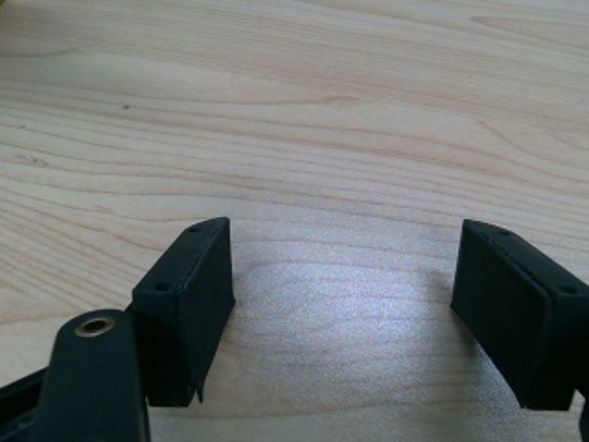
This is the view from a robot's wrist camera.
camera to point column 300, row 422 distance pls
~9.2 centimeters

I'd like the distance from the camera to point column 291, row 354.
~10.0 centimeters

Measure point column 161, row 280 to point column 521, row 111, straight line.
~13.6 centimeters

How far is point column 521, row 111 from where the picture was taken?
~14.0 centimeters

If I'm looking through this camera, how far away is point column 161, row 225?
~12.0 centimeters

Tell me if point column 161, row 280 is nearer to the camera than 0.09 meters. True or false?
true

